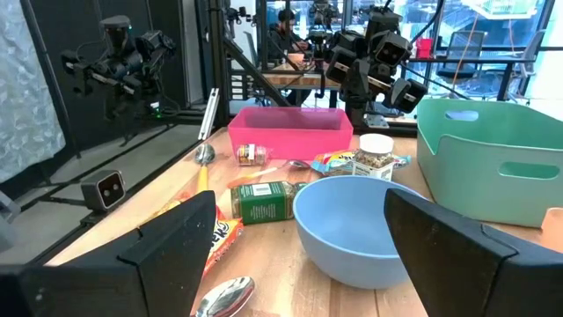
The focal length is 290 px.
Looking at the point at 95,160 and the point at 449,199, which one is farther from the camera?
the point at 95,160

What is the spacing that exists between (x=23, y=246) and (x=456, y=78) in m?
5.364

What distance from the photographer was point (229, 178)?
20.39 inches

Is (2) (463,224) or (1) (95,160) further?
(1) (95,160)

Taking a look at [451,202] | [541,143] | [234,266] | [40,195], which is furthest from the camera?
[40,195]

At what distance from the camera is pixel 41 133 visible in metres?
2.143

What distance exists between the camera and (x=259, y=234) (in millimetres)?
373

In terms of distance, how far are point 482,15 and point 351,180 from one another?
5.151 metres

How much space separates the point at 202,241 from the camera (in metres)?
0.091

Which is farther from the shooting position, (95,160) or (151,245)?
(95,160)

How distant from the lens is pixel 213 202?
10.1 cm

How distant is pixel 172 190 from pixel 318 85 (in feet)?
4.562

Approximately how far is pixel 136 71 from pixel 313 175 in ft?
1.695

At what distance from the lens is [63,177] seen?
231.8 cm

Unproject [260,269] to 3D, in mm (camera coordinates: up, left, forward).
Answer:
(-124, 21, 316)

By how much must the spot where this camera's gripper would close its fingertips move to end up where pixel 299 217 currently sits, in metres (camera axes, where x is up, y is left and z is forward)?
(-0.046, -0.011, 0.202)

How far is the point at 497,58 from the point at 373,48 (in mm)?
4904

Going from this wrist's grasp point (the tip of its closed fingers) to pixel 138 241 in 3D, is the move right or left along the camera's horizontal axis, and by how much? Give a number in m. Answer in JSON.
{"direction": "left", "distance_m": 0.043}

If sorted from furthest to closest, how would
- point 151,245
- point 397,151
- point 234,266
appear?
point 397,151 → point 234,266 → point 151,245

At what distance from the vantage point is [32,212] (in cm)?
187.3

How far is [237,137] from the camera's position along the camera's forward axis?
570mm

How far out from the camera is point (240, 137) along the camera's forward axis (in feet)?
1.866

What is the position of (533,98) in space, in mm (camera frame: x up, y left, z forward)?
(865, -3743, 4187)

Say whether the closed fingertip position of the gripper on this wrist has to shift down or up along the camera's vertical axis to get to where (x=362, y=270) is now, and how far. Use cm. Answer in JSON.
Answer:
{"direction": "down", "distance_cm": 7.9}

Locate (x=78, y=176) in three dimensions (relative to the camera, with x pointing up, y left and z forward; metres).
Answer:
(-0.161, 1.654, 2.339)

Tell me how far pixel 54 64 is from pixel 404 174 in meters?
2.610

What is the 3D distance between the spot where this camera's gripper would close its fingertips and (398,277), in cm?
18.8
